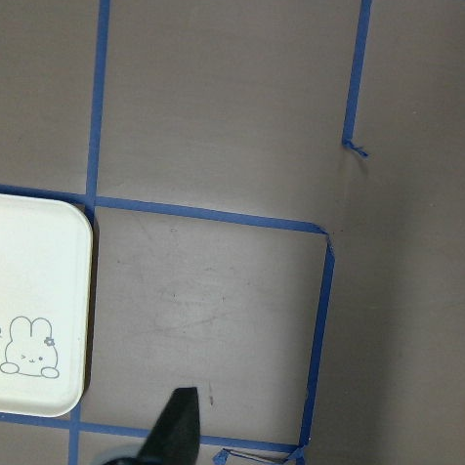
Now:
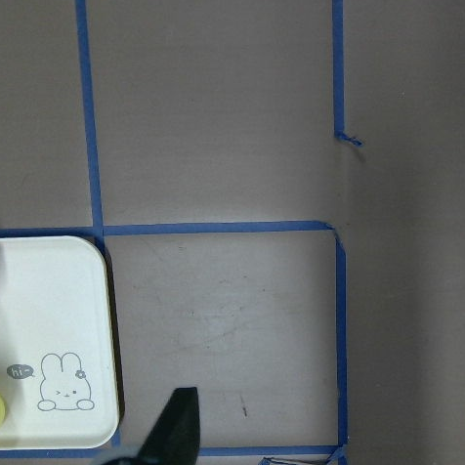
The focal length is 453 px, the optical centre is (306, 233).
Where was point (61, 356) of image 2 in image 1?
[32, 320]
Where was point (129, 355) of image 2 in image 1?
[103, 329]
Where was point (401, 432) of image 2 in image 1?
[362, 440]
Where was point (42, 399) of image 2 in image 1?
[6, 361]
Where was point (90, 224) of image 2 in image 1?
[83, 192]
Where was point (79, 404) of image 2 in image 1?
[43, 372]
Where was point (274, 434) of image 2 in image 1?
[236, 426]
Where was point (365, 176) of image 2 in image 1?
[366, 187]
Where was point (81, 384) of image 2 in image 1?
[48, 351]
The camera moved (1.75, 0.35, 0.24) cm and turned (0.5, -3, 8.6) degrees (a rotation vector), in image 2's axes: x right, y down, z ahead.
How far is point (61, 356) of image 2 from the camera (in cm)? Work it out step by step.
Match in image 1: (32, 320)
Lens distortion: small
Corrected for the turn = (32, 320) rotated by (-0.5, 3, -8.6) degrees = (79, 359)
Parallax in x = 79 - 61 = 18 px
Pixels from centre = 79 - 306 = -227 px
Depth = (focal length * move right - pixels from centre * move ahead) / parallax = (453 * 1.75 - (-227) * 0.24) / 18 = (792.75 - (-54.48)) / 18 = 847.23 / 18 = 47.1 cm
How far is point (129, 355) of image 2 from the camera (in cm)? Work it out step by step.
Match in image 1: (103, 329)
Lens distortion: small
Corrected for the turn = (103, 329) rotated by (-0.5, 3, -8.6) degrees = (147, 358)
Parallax in x = 147 - 129 = 18 px
Pixels from centre = 147 - 306 = -159 px
Depth = (focal length * move right - pixels from centre * move ahead) / parallax = (453 * 1.75 - (-159) * 0.24) / 18 = (792.75 - (-38.16)) / 18 = 830.91 / 18 = 46.2 cm
